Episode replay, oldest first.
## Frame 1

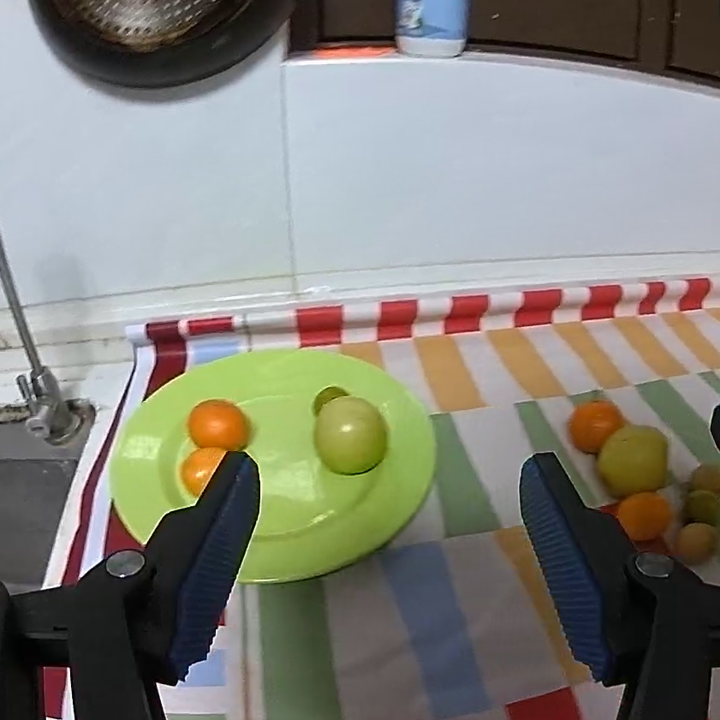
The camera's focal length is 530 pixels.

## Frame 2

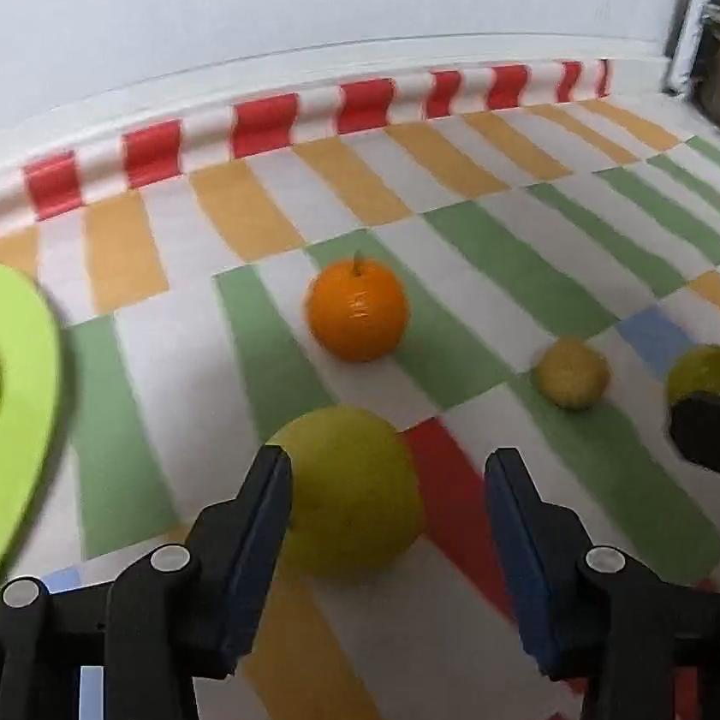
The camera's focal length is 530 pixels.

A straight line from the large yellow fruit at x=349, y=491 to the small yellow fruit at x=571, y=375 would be 10 centimeters long.
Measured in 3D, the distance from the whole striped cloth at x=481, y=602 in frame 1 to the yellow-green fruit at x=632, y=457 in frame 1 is 13 centimeters.
